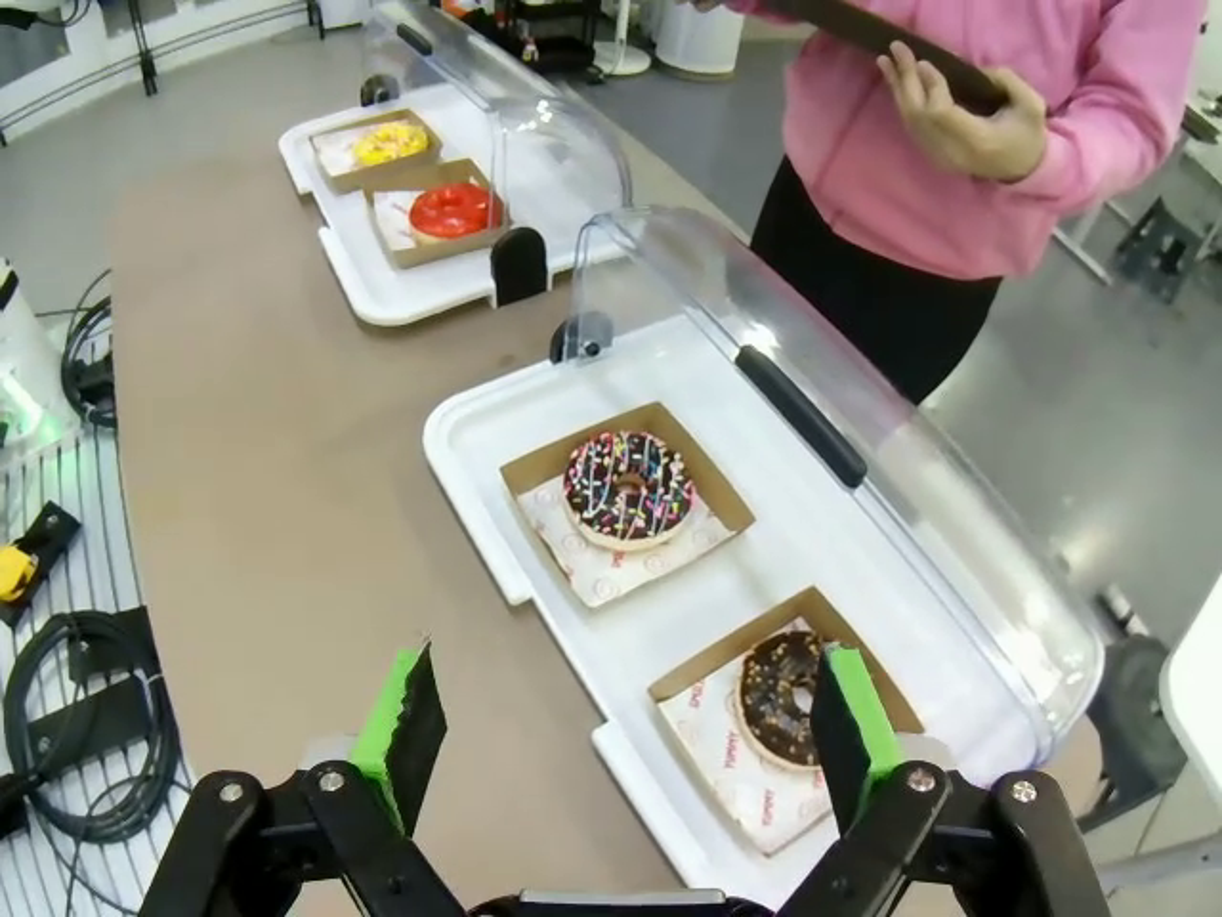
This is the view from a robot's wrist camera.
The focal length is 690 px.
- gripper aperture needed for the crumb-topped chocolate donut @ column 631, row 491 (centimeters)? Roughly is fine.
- ~9 cm
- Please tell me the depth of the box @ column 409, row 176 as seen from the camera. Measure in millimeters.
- ~727 mm
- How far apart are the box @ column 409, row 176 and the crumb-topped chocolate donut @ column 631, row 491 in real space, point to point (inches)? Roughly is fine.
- ~19 in
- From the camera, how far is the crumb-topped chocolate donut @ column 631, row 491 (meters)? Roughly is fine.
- ~0.49 m
